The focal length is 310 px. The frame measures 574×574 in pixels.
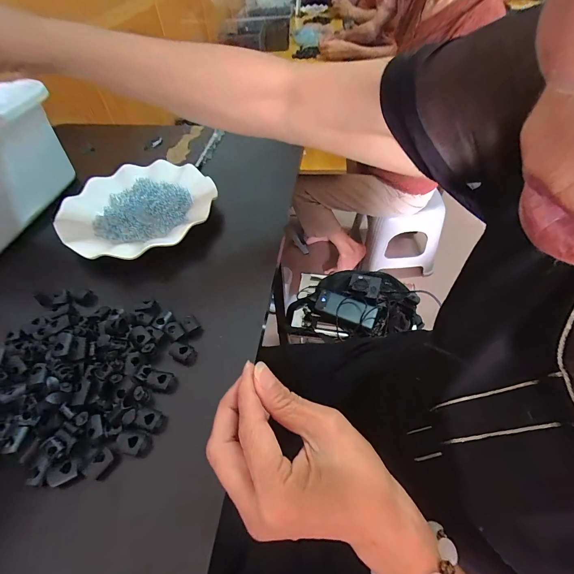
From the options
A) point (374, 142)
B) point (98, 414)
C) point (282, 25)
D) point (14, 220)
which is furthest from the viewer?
point (282, 25)

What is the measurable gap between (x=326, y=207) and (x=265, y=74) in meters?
0.758

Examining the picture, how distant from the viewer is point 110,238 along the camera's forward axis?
1.203 feet

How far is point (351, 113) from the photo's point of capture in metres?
0.271

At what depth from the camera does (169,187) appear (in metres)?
0.421

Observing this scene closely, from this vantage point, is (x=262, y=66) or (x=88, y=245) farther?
(x=88, y=245)

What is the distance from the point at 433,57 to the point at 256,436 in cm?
27.2

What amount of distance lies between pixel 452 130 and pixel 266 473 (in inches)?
10.03

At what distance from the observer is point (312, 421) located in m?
0.190

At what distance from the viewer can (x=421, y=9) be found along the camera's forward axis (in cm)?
74.4

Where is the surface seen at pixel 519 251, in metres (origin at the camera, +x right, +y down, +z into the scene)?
(0.141, -0.022, 0.190)

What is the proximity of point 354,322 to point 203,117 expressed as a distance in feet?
1.901

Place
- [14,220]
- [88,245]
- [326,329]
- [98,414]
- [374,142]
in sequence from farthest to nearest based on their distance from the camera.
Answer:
[326,329] > [14,220] > [88,245] > [374,142] > [98,414]

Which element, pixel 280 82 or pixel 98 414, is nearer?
pixel 98 414

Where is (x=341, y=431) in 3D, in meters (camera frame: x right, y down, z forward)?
(0.033, 0.087, 0.188)

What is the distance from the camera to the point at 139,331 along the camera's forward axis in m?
0.281

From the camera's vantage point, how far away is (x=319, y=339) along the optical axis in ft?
2.546

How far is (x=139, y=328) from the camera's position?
0.924 feet

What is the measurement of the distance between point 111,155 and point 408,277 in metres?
1.052

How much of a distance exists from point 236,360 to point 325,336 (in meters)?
0.237

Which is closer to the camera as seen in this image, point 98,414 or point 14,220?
point 98,414

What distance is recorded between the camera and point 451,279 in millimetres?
1217

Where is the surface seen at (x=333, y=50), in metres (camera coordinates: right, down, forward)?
(0.198, -1.002, 1.319)
